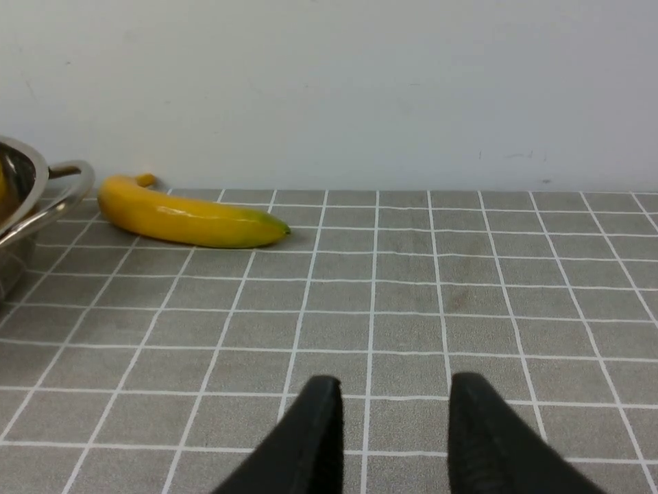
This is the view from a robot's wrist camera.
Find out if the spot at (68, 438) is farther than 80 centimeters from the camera no
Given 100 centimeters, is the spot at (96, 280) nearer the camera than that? yes
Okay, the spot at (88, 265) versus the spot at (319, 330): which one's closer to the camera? the spot at (319, 330)
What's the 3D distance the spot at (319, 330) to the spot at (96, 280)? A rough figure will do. 18 centimeters
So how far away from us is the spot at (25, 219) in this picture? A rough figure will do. 41 centimeters
